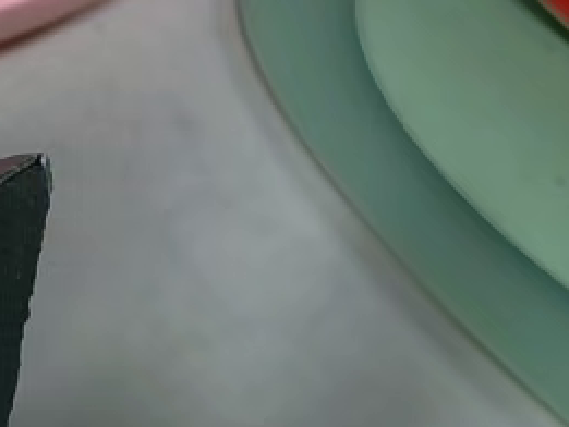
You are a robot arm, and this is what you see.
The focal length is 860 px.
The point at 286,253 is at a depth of 6.5 inches.
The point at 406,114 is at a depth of 6.9 inches.
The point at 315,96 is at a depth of 7.1 inches.
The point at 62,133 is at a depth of 6.8 inches.
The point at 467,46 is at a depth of 7.3 inches.
